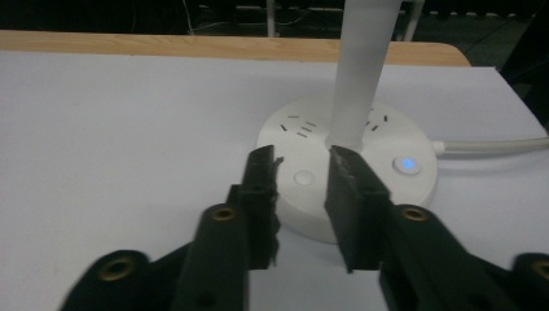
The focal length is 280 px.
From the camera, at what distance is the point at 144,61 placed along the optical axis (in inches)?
12.77

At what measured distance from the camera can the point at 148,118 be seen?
25.5 centimetres

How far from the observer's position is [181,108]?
264 millimetres

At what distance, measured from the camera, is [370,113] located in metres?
0.208

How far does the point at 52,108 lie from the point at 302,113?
243mm

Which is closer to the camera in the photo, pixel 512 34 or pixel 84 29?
pixel 84 29

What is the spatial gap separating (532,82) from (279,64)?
4.046 feet

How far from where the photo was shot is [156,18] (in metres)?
1.536

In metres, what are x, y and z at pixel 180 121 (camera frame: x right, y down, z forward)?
(-0.084, -0.030, 0.252)

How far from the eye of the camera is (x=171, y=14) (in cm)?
164.0

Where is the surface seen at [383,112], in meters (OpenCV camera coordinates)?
(0.082, -0.032, 0.209)

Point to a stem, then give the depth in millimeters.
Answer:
(359, 71), 137 millimeters

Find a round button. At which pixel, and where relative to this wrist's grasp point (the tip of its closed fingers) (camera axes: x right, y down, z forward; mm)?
(302, 176), offset (8, 7, 58)

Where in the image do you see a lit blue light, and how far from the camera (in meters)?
(407, 163), 0.172 meters

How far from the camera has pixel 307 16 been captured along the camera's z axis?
1920mm

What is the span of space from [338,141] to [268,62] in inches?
6.98

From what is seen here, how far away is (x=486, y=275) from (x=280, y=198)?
11.7 centimetres

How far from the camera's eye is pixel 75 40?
40.5 centimetres

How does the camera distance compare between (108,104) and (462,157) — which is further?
(108,104)
